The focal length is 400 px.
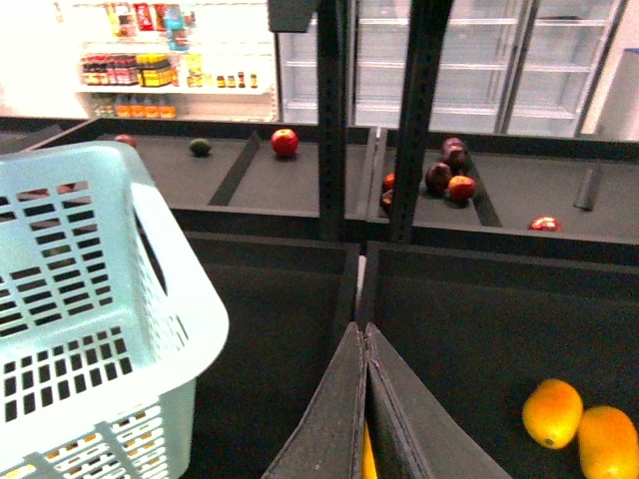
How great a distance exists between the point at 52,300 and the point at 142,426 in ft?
0.718

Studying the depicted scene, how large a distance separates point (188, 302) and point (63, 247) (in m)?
0.234

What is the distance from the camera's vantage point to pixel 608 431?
497 millimetres

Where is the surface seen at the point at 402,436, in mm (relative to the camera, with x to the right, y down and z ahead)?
(13, 31, 64)

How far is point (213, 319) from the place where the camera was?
20.7 centimetres

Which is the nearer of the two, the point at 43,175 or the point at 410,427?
the point at 410,427

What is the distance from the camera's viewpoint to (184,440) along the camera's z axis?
0.901ft

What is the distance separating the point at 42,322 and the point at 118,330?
0.072 meters

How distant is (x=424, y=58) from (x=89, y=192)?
54.1 cm

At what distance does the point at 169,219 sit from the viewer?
279 millimetres

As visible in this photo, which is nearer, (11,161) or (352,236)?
(11,161)

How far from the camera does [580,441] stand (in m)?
0.510

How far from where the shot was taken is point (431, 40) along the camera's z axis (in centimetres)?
63.2

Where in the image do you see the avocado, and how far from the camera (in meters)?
[200,147], 1.367 meters

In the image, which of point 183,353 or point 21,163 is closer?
point 183,353

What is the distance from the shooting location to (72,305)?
0.386 metres

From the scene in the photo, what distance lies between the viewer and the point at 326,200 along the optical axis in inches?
31.73

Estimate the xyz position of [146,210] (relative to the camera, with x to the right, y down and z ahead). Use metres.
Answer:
(-0.126, -0.025, 0.288)
